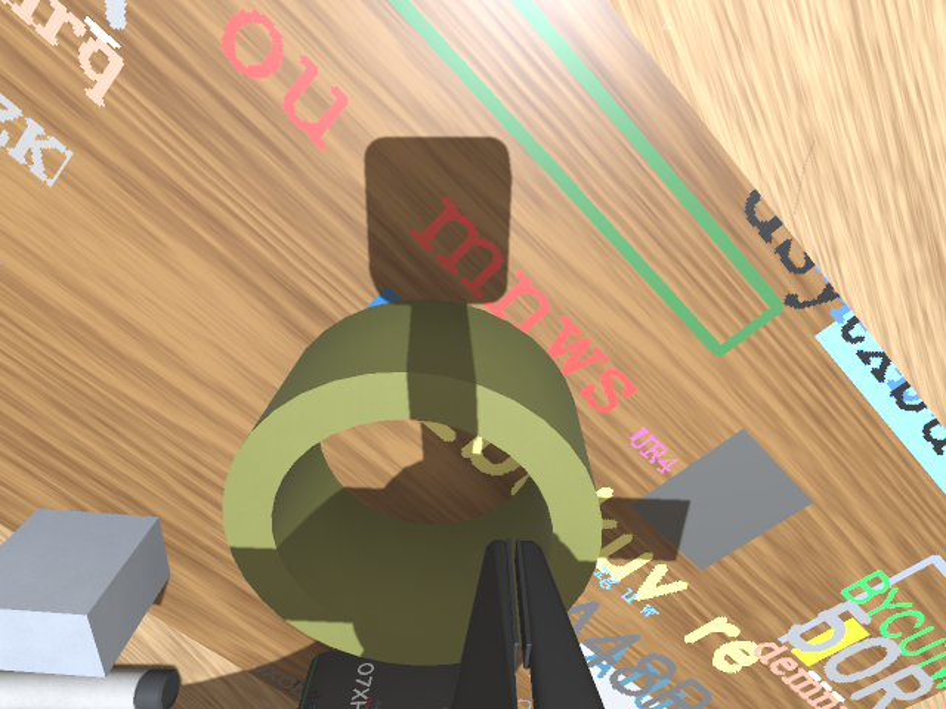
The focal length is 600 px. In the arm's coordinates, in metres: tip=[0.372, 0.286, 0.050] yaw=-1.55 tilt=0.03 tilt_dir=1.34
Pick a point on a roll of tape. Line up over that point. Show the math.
Roll of tape: at (379, 557)
Spot straight below the gripper: (506, 418)
Offset right in the picture: about -0.038 m
Offset up in the picture: about -0.074 m
Picture right, in the arm's axes = (cos(yaw), sin(yaw)) = (cos(-1.55), sin(-1.55)) = (0.021, -1.000)
Picture up, in the arm's axes = (-sin(yaw), cos(yaw)) = (1.000, 0.021)
Move = offset right * picture right + offset up * picture up = -0.038 * (0.021, -1.000) + (-0.074) * (1.000, 0.021) = (-0.075, 0.036) m
Goal = tip + move = (0.372, 0.286) + (-0.075, 0.036) = (0.297, 0.322) m
Length of the move = sqrt((-0.075)^2 + 0.036^2) = 0.083 m
Lined up to begin with (within 0.02 m)? 0.083 >= 0.02, so no
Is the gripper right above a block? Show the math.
Block: at (77, 590)
Spot straight below the gripper: (506, 418)
Offset right in the picture: about -0.133 m
Offset up in the picture: about -0.079 m
Picture right, in the arm's axes = (cos(yaw), sin(yaw)) = (cos(-1.55), sin(-1.55)) = (0.021, -1.000)
Picture up, in the arm's axes = (-sin(yaw), cos(yaw)) = (1.000, 0.021)
Move = offset right * picture right + offset up * picture up = -0.133 * (0.021, -1.000) + (-0.079) * (1.000, 0.021) = (-0.082, 0.131) m
Goal = tip + move = (0.372, 0.286) + (-0.082, 0.131) = (0.290, 0.417) m
Length of the move = sqrt((-0.082)^2 + 0.131^2) = 0.155 m
Lined up (within 0.02 m)? 0.155 >= 0.02, so no
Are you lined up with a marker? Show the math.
Marker: at (90, 690)
Spot straight below the gripper: (506, 418)
Offset right in the picture: about -0.164 m
Offset up in the picture: about -0.166 m
Picture right, in the arm's axes = (cos(yaw), sin(yaw)) = (cos(-1.55), sin(-1.55)) = (0.021, -1.000)
Picture up, in the arm's axes = (-sin(yaw), cos(yaw)) = (1.000, 0.021)
Move = offset right * picture right + offset up * picture up = -0.164 * (0.021, -1.000) + (-0.166) * (1.000, 0.021) = (-0.169, 0.161) m
Goal = tip + move = (0.372, 0.286) + (-0.169, 0.161) = (0.203, 0.447) m
Length of the move = sqrt((-0.169)^2 + 0.161^2) = 0.233 m
Lined up (within 0.02 m)? 0.233 >= 0.02, so no
